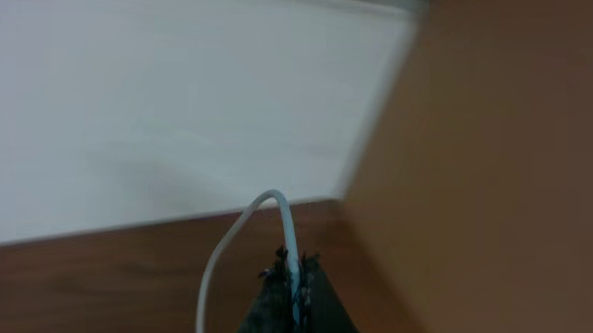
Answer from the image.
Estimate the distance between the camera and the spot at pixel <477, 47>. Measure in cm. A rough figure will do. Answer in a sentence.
The spot at pixel <477, 47> sits about 42 cm away.

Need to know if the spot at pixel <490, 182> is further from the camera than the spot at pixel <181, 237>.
No.

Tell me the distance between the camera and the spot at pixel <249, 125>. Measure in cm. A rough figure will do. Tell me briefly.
50 cm from the camera.

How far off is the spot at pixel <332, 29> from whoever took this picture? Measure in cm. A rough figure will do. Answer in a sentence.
I'd say 46 cm.

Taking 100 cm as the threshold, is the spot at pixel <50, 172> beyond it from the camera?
No.

